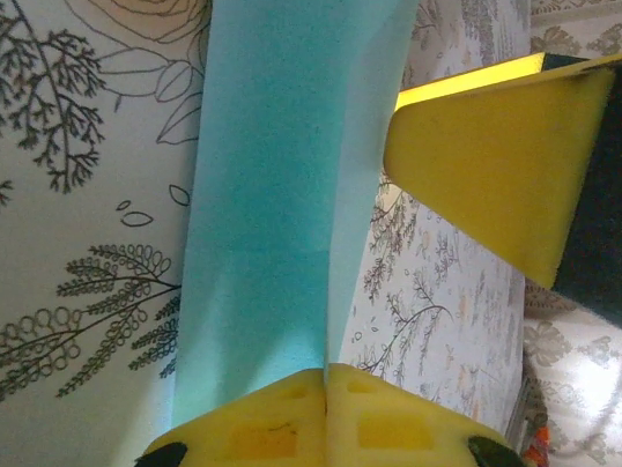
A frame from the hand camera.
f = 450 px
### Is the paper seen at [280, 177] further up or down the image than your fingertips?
The paper seen at [280, 177] is further up in the image.

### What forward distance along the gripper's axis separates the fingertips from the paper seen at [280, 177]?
Roughly 2.7 cm ahead of the tips.

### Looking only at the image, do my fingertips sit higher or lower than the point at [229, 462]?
The fingertips are higher in the image.

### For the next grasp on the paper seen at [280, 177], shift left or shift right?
Pretty sure it's left.

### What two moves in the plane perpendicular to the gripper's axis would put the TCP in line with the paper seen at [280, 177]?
Move 1.1 cm to the left and 3.7 cm up.

